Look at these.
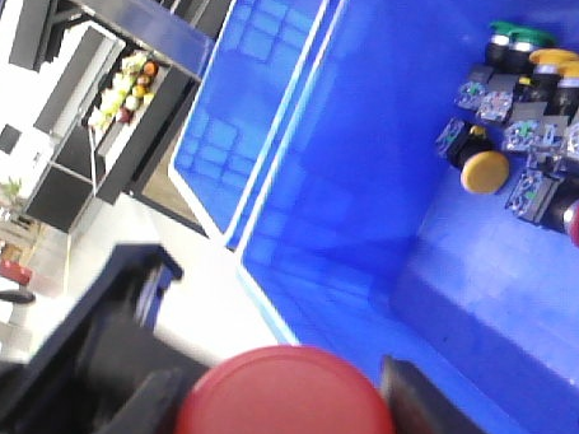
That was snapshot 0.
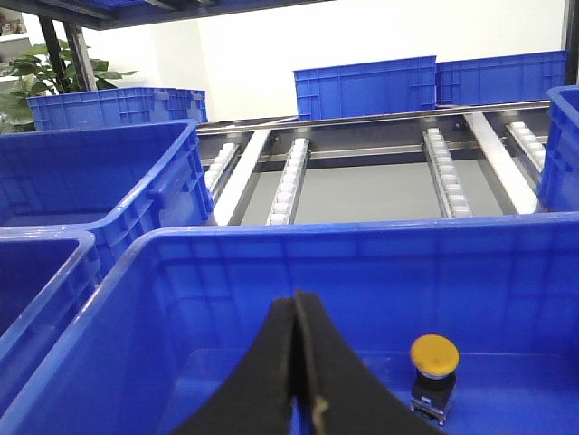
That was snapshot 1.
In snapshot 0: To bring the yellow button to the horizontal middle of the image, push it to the left.
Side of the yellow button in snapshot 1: right.
